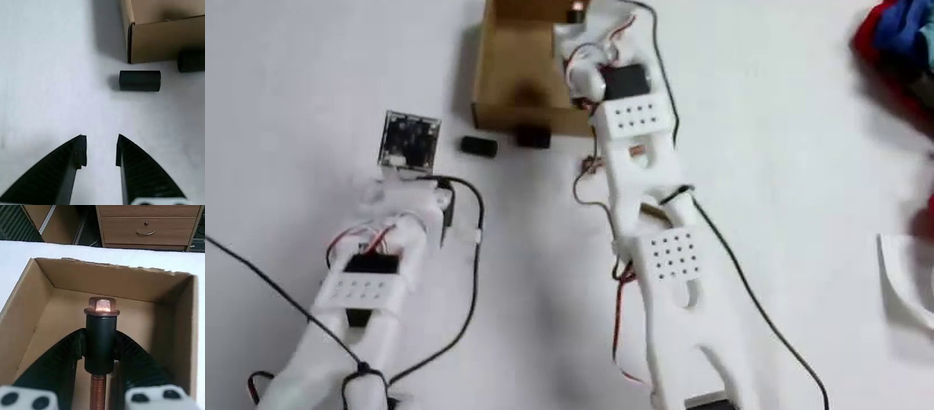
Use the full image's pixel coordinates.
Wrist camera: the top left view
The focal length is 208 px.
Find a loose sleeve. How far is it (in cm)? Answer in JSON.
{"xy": [140, 80], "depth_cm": 17.9}
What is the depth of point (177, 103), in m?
0.18
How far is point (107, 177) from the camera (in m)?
0.16
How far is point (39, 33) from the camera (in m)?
0.23
